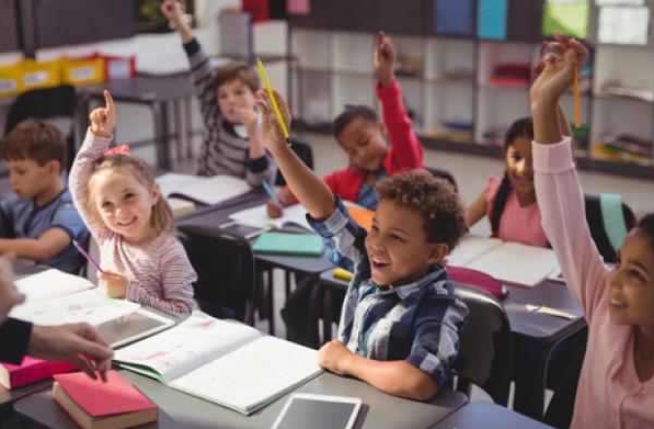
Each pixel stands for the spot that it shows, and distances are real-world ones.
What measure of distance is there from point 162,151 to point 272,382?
477 cm

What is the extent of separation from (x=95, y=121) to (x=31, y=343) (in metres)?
1.06

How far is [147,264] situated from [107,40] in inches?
173

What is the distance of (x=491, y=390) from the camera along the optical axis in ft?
6.74

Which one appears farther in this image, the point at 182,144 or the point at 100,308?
the point at 182,144

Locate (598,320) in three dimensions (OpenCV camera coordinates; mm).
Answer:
(530, 207, 1717)

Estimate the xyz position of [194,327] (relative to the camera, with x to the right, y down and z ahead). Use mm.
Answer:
(-315, 268, 2085)

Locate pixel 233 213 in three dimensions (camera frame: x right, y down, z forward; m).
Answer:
(-0.35, 0.00, 3.31)

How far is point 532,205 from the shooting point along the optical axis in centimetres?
296

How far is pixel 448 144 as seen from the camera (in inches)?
282

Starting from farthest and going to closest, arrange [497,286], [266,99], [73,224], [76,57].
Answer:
[76,57]
[73,224]
[497,286]
[266,99]

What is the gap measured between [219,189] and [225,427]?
78.3 inches

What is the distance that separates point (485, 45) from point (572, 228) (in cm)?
542

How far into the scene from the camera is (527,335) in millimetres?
2174

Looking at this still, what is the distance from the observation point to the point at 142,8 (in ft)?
22.4

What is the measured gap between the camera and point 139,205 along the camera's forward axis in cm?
245

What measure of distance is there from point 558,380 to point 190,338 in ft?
3.78

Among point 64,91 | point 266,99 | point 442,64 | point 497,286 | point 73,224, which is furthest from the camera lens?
point 442,64

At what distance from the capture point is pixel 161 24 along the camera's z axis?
7.00 metres

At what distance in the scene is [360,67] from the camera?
7864mm

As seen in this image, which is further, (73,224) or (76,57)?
(76,57)

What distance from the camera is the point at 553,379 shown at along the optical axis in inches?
102
